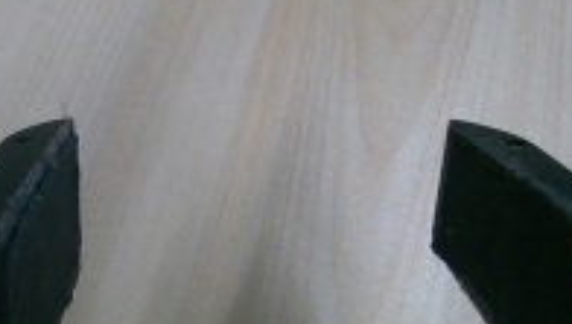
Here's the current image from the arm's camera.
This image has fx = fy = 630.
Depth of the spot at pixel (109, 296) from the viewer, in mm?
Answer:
Along the camera's viewing axis, the spot at pixel (109, 296) is 134 millimeters out.
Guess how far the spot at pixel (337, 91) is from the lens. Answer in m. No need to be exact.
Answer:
Looking through the camera, the spot at pixel (337, 91) is about 0.17 meters away.
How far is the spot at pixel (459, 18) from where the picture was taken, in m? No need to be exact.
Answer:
The spot at pixel (459, 18) has a depth from the camera of 0.18 meters.
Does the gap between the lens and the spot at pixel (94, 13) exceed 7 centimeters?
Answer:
Yes.
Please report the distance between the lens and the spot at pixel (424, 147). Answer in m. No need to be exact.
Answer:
Seen from the camera, the spot at pixel (424, 147) lies at a depth of 0.16 meters.
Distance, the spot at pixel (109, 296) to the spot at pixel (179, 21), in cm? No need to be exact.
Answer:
The distance from the spot at pixel (109, 296) to the spot at pixel (179, 21) is 7 centimeters.
